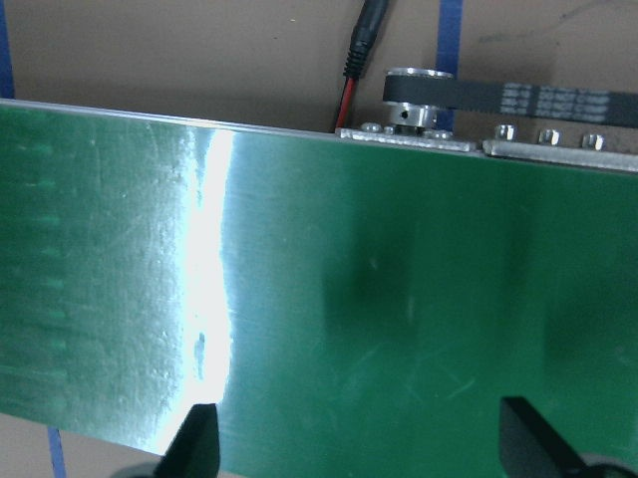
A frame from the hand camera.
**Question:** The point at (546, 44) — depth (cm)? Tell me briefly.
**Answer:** 20.5 cm or so.

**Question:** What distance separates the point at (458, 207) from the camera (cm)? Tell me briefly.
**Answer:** 16.1 cm, roughly.

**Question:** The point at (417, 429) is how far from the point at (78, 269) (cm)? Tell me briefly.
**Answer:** Roughly 15.9 cm.

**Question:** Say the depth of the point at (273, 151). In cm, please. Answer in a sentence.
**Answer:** The depth is 17.0 cm.

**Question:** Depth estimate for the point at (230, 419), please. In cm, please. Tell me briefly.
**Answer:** Depth: 20.2 cm.

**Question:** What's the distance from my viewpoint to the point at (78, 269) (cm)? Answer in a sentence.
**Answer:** The camera is 20.1 cm from the point at (78, 269).

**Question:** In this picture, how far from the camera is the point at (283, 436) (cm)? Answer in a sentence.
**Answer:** I'd say 19.9 cm.

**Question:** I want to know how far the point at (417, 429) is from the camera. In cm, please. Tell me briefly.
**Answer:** Approximately 18.5 cm.

